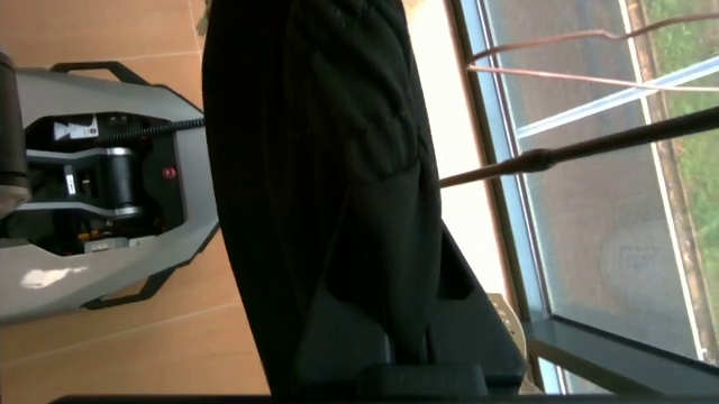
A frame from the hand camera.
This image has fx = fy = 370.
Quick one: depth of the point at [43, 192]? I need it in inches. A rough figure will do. About 32 in.
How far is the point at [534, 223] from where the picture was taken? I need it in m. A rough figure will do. 1.38 m.
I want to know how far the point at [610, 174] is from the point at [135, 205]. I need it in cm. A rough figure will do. The distance is about 132 cm.
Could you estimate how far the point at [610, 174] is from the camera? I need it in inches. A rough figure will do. 41 in or so.
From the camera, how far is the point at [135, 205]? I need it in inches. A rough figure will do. Its depth is about 36 in.
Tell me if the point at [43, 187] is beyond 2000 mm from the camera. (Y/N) N
